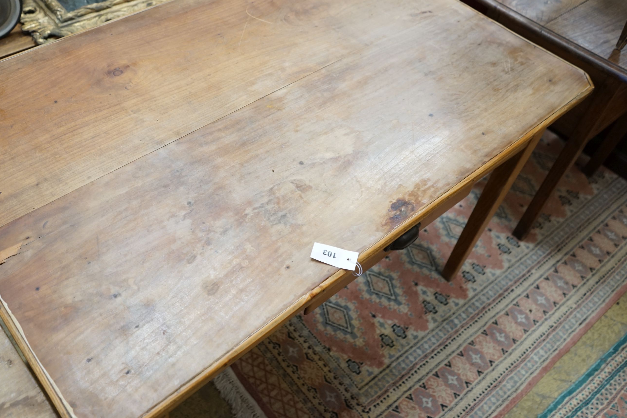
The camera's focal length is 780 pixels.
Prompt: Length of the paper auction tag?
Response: 6.8 centimetres.

